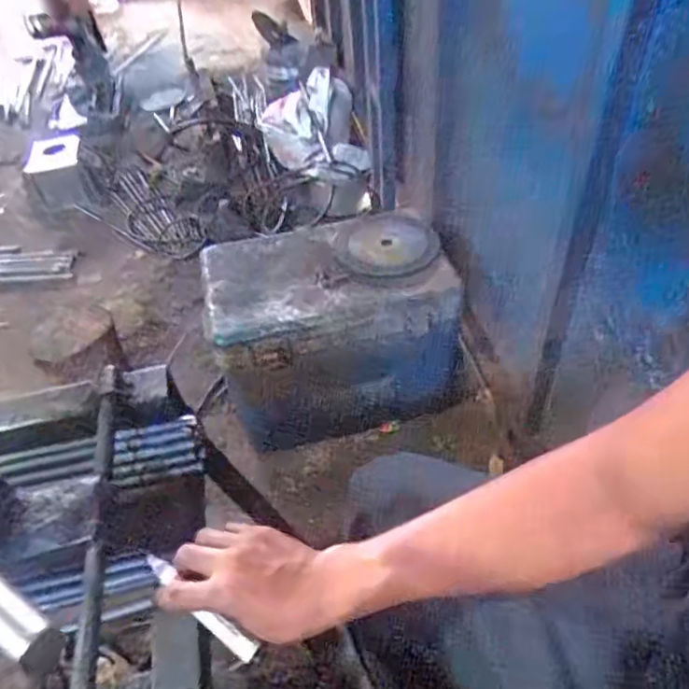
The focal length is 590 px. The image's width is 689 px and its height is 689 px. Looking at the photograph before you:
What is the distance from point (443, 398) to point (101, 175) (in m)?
1.615

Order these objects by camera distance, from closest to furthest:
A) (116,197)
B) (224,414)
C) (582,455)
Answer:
(582,455) → (224,414) → (116,197)

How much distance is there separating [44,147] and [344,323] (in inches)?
68.16

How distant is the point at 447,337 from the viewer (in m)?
1.172

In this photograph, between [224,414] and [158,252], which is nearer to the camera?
[224,414]

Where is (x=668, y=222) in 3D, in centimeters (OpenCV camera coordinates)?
(31.4, -11.8, 57.4)

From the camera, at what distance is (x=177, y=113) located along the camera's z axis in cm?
258.7

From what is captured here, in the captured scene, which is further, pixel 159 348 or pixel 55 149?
pixel 55 149

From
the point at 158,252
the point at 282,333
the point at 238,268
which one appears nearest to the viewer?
the point at 282,333

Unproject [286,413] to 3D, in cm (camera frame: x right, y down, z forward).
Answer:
(-13.2, 15.5, 133.9)

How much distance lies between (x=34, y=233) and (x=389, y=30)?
1450mm

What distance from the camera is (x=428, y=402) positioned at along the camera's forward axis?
1319 mm

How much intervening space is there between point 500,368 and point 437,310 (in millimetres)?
244

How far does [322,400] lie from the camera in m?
1.302

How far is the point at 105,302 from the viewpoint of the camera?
1775 millimetres

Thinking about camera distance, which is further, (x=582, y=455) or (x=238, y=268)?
(x=238, y=268)

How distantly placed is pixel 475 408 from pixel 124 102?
2.111m

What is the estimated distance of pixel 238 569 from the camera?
0.452m

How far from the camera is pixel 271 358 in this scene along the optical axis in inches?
44.60

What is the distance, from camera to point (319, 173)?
184.3cm

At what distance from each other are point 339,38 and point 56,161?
1163mm

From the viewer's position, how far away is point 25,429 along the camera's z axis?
56.3 centimetres

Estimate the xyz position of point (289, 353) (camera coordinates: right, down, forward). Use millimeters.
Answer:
(-104, 17, 1134)
